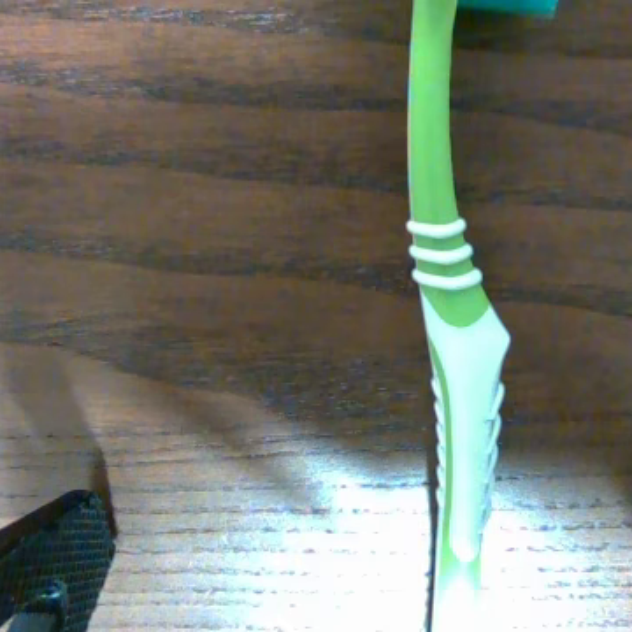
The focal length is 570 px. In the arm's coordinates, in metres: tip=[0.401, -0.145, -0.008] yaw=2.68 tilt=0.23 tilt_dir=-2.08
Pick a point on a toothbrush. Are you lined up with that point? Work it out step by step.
Toothbrush: at (459, 387)
Where the gripper would land: (360, 514)
Gap right in the image ~ 0.014 m
Gap up in the image ~ 0.025 m
Image right, in the arm's axes = (cos(yaw), sin(yaw)) = (cos(2.68), sin(2.68)) = (-0.895, 0.445)
Image up, in the arm's axes = (-sin(yaw), cos(yaw)) = (-0.445, -0.895)
Move = gap right * image right + gap up * image up = 0.014 * (-0.895, 0.445) + 0.025 * (-0.445, -0.895) = (-0.024, -0.016) m
New position = tip + move = (0.401, -0.145) + (-0.024, -0.016) = (0.377, -0.161) m
Distance to move = sqrt((-0.024)**2 + (-0.016)**2) = 0.029 m
Lined up (within 0.02 m)? 0.029 >= 0.02, so no
